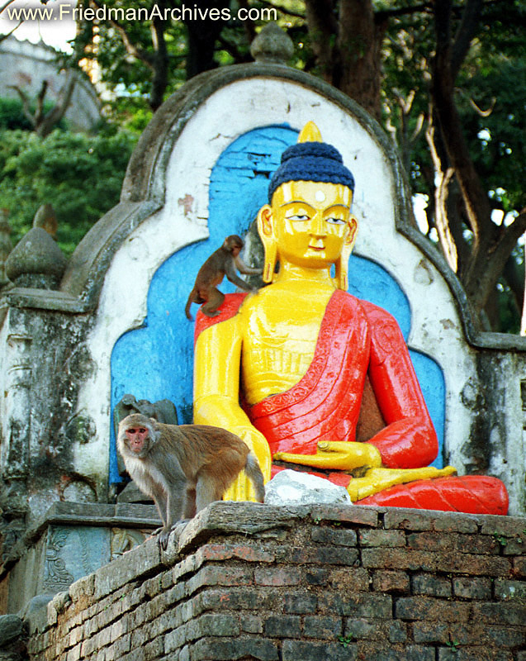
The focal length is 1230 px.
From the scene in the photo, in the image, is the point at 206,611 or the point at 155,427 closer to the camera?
the point at 206,611

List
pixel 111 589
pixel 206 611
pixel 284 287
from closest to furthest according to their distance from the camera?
pixel 206 611, pixel 111 589, pixel 284 287

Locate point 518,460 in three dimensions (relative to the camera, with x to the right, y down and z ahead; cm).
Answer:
(211, 108, 1020)

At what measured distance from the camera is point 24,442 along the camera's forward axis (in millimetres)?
9242

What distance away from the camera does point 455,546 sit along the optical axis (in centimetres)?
639

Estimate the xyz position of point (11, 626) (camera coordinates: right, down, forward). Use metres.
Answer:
(-1.66, 1.96, 8.13)

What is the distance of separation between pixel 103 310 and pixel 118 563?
10.8 feet

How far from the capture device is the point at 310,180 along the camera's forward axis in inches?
372

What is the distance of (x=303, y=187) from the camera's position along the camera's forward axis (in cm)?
945

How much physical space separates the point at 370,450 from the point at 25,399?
2.67 m

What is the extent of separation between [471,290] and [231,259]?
492 centimetres

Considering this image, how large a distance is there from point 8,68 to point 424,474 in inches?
1028

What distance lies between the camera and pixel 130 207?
10.2 meters

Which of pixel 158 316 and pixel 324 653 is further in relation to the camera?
pixel 158 316

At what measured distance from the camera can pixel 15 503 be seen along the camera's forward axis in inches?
357

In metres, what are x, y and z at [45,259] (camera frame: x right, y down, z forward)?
(-1.77, -0.57, 10.01)

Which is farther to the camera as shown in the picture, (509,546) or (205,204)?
(205,204)

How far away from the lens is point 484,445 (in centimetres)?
1022

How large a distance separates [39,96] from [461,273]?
11041 mm

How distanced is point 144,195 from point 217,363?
188 centimetres

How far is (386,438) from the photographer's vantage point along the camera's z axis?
8961mm

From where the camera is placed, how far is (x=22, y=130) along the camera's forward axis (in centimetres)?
2625

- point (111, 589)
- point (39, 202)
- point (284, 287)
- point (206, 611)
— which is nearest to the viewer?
point (206, 611)
